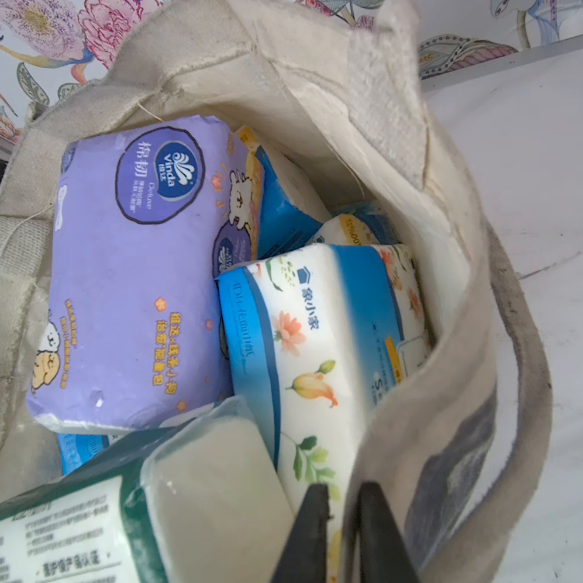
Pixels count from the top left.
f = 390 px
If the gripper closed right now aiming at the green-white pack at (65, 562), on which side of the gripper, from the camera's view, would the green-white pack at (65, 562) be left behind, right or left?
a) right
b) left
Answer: b
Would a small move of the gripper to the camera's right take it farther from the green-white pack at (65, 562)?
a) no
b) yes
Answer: b
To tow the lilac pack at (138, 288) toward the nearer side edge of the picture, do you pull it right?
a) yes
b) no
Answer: b
